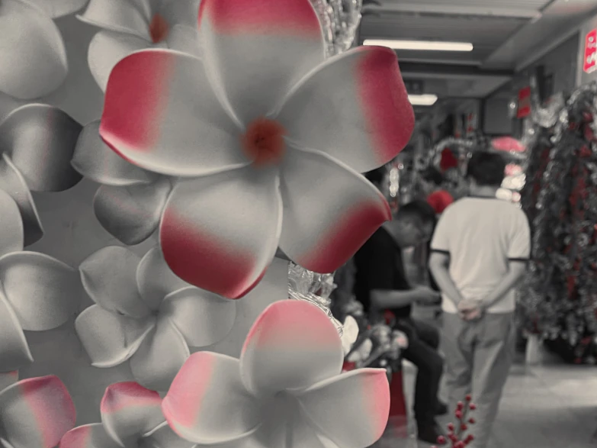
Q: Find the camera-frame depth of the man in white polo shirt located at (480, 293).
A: 4.32 meters
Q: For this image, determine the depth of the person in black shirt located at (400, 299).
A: 4.29 meters
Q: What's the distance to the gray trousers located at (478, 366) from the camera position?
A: 4.41 meters
